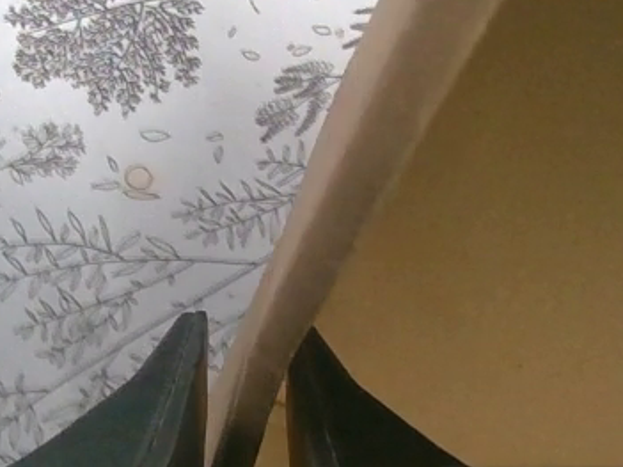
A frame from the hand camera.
What is the distance between the camera and point column 268, row 66?
[a] 23.7 centimeters
[b] 49.8 centimeters
[a]
Is point column 4, row 91 at a shallower depth than point column 519, row 416?
[a] Yes
[b] No
[b]
Is point column 165, row 180 less than 10 centimeters out from the lens?
[a] Yes
[b] No
[b]
Find the real distance, not the image one, between point column 4, row 91 and point column 268, row 66.
[a] 12.0 centimeters
[b] 8.0 centimeters
[b]
Tell me the distance from the camera to point column 25, row 341.
[a] 6.2 centimeters
[b] 9.2 centimeters
[c] 20.2 centimeters
[d] 13.6 centimeters
[c]
i need the depth for point column 32, row 421
[a] 32.7 centimeters
[b] 19.7 centimeters
[b]
How much distance separates the camera from point column 61, row 308?
[a] 11.7 centimeters
[b] 20.6 centimeters
[b]
